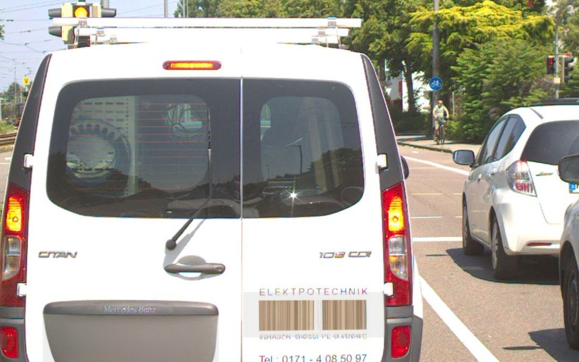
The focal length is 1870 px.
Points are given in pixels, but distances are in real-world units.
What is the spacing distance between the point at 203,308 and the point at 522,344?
512 centimetres

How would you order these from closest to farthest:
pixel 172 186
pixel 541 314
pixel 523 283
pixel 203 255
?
pixel 203 255
pixel 172 186
pixel 541 314
pixel 523 283

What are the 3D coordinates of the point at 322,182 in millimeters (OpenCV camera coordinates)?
(140, 5, 7940)

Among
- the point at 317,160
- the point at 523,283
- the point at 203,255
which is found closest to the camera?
the point at 203,255

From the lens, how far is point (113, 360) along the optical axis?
24.3ft

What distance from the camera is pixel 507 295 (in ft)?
49.6

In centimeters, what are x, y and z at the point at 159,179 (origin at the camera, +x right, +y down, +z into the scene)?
(-64, -1, 915)

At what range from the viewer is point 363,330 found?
732 centimetres

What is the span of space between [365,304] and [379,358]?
213 millimetres

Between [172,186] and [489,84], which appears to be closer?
[172,186]

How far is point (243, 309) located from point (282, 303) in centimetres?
16

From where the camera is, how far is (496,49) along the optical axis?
75067 millimetres

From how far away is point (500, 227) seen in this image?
16791 millimetres

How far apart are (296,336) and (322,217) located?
0.47 meters

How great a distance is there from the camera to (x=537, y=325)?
13161 mm

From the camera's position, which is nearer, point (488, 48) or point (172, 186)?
point (172, 186)

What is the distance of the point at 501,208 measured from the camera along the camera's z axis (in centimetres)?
1678

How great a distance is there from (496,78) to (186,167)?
66141mm

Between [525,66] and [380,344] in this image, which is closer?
[380,344]

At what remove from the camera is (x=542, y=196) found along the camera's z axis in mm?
15773

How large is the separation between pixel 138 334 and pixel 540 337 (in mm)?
5623

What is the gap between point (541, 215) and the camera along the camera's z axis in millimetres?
15715

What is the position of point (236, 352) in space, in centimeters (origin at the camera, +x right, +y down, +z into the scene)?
(-21, 66, 729)
